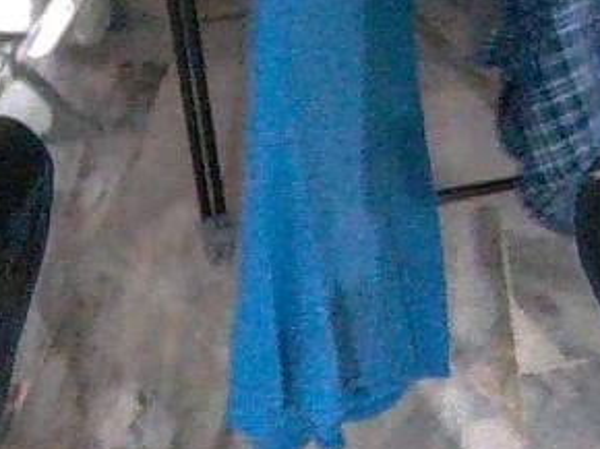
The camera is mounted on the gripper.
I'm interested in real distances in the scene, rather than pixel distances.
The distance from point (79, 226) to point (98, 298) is 0.150 m.
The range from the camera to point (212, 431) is 1.006 m.
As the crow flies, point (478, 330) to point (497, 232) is 0.184 m.
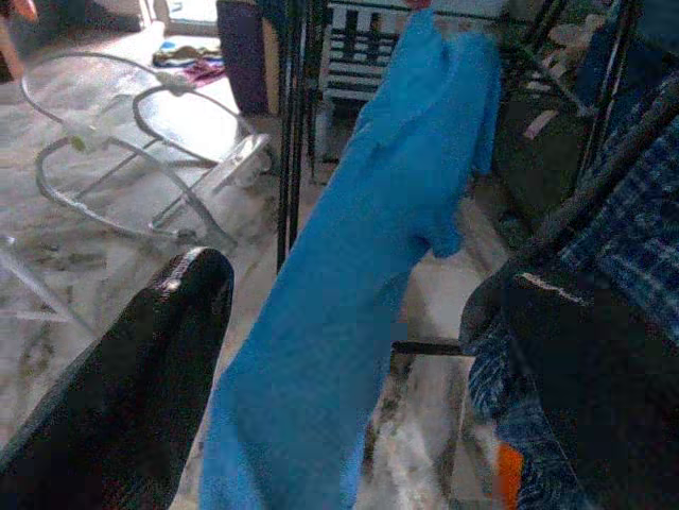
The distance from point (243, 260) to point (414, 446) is 0.593 m.
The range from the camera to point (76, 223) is 1.154 m.
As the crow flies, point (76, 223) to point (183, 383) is 1.285 m.
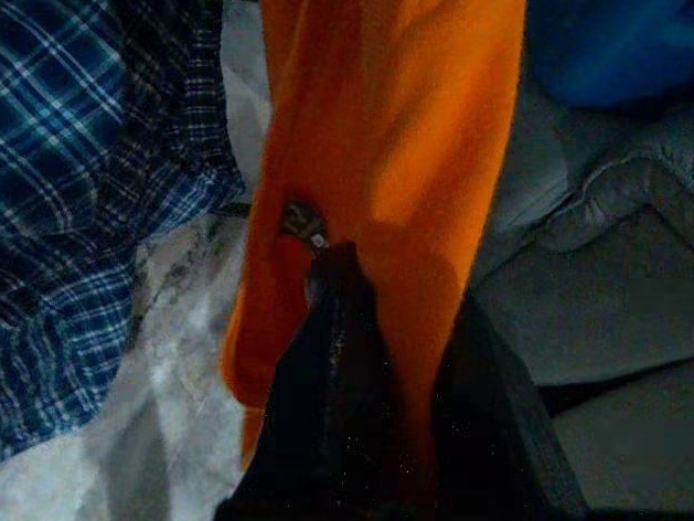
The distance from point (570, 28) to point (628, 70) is 0.072 m.
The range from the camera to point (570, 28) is 0.443 m.
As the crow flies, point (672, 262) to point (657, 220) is 0.040 m.
